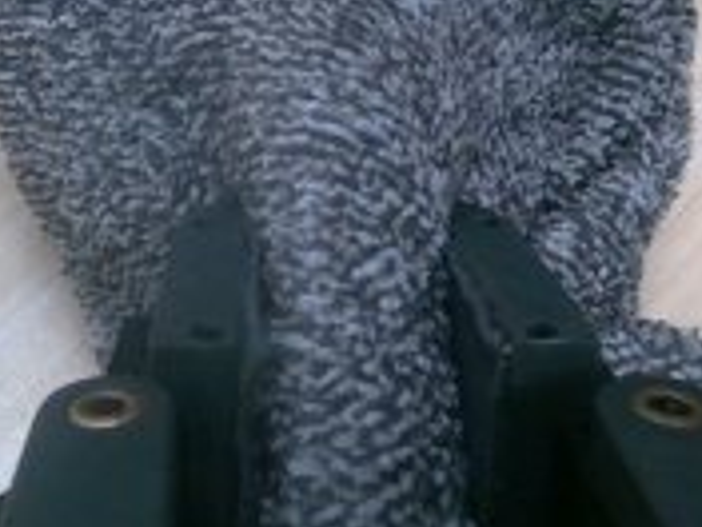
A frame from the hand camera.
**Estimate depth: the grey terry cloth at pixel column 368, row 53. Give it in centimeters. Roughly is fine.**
About 10 centimeters

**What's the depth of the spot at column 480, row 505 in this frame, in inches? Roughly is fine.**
About 3 inches

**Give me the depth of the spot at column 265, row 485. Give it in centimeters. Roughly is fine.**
About 8 centimeters

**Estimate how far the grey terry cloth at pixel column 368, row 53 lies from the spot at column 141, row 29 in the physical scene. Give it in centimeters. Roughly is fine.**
About 3 centimeters

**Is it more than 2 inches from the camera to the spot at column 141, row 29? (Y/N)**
Y

